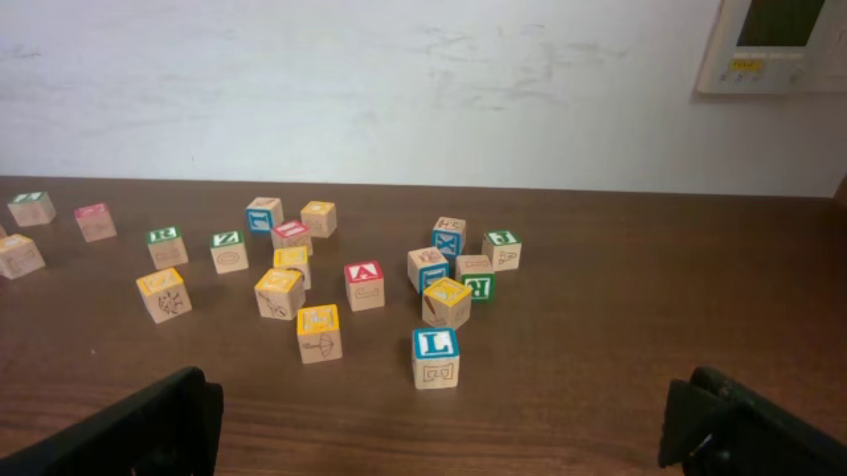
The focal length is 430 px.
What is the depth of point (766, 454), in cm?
6.5
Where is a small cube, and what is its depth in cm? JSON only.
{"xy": [160, 286], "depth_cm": 35.8}
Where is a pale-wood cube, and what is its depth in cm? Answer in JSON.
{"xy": [281, 295], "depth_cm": 35.4}
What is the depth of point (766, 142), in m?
0.583
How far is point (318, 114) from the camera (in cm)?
58.5
